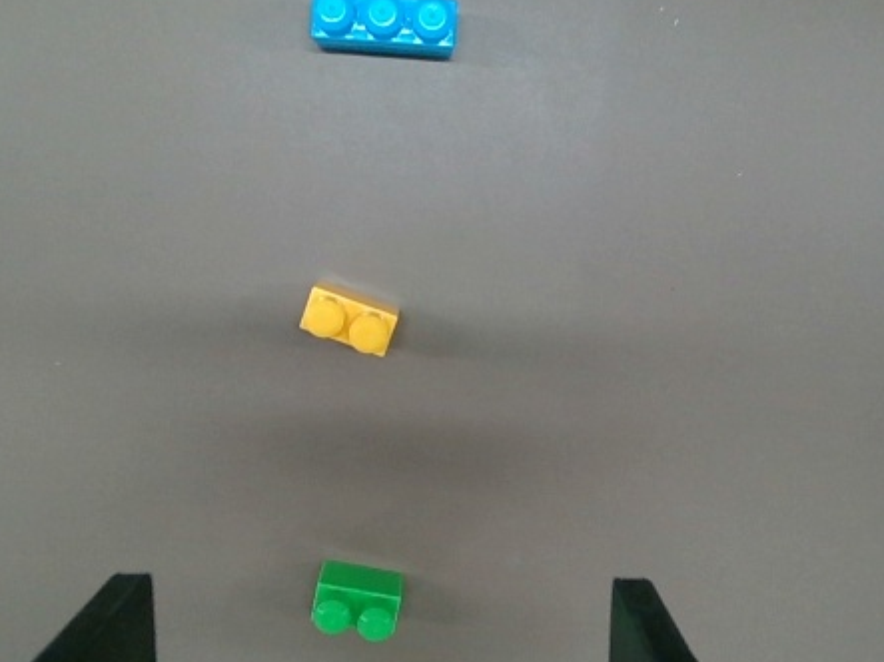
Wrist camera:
In the camera image, with column numbers increasing rightward, does the green brick at pixel (360, 599) have a smaller or larger column number than the gripper? Format: JSON
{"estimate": "smaller"}
Gripper yanks the green brick at pixel (360, 599) sideways, camera view: which way does it go, left or right? Format: JSON
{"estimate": "right"}
